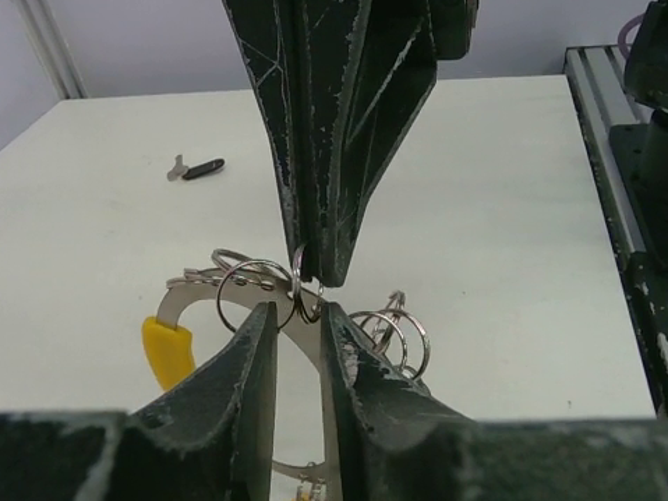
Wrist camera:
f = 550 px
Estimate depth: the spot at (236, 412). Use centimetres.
7.6cm.
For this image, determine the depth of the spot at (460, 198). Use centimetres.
48.7cm.
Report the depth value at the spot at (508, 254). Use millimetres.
426mm.
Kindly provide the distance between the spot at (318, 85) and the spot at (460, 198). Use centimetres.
37.6cm.
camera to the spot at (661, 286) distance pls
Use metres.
0.378m.
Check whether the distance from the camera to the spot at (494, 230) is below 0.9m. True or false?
True.
